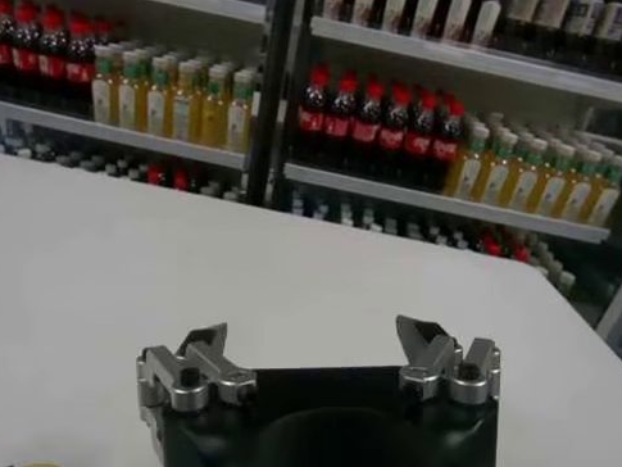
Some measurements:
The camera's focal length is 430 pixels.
Measured in 3D, the distance from the spot at (303, 202) to the spot at (121, 368) is 106.3 cm.
The camera is separated from the spot at (121, 368) by 32.4 cm.
The spot at (598, 75) appears at a camera distance of 104.2 cm.
The spot at (39, 358) lies at roughly 31.5 cm from the camera.
In camera coordinates, the spot at (603, 330) has a depth of 106.5 cm.
The spot at (298, 341) appears at a camera distance of 39.5 cm.
The spot at (263, 173) lies at roughly 106.3 cm from the camera.
From the viewpoint of this photo, the spot at (303, 202) is 136.0 cm away.
